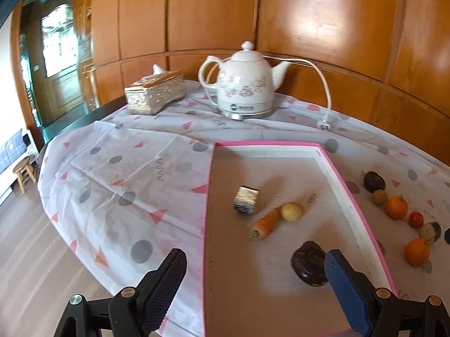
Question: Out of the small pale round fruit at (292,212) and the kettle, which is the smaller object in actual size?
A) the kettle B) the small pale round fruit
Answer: B

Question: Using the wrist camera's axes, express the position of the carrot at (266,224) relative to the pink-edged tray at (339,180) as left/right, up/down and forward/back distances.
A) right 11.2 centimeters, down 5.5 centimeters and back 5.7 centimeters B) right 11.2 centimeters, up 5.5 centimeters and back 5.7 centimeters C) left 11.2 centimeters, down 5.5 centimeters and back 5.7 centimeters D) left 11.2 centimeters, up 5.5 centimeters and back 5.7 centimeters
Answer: C

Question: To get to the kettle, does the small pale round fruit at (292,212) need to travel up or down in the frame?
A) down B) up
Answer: B

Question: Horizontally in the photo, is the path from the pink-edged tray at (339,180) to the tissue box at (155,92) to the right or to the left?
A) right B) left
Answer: B

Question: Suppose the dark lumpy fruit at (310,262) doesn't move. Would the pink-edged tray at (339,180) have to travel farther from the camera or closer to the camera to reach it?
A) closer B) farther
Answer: A

